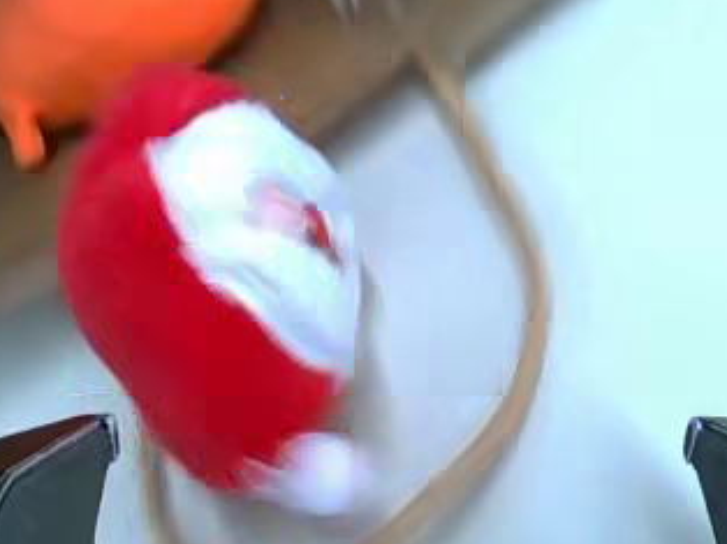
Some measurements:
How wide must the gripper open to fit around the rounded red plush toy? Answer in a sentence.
The rounded red plush toy is approximately 47 mm in width.

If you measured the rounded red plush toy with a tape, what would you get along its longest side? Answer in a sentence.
The true length of the rounded red plush toy, not its pixel size, is 70 mm.

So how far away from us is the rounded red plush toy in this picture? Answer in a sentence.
The camera sees the rounded red plush toy at a depth of 136 mm.

